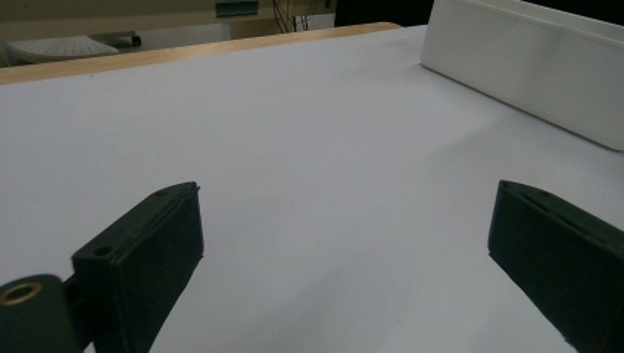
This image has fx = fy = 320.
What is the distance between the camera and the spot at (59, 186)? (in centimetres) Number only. 20.5
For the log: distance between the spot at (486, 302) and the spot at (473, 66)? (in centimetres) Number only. 31.9
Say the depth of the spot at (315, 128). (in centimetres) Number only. 29.4
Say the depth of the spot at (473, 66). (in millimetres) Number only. 396
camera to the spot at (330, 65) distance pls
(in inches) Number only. 16.4
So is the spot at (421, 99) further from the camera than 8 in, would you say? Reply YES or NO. YES.
